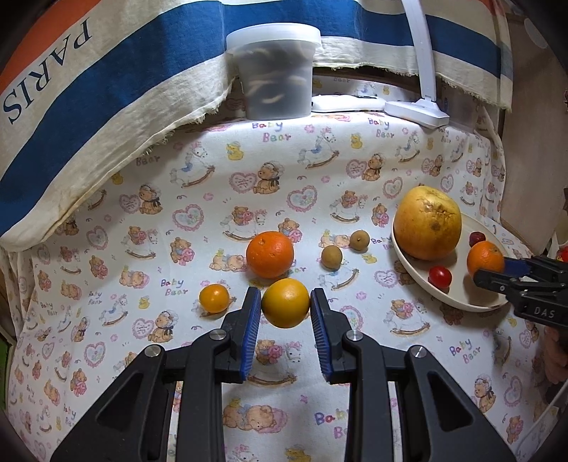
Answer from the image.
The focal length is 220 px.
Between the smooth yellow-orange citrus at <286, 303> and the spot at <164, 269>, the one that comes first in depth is the smooth yellow-orange citrus at <286, 303>.
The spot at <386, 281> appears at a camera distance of 210mm.
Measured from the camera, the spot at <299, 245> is 262mm away.
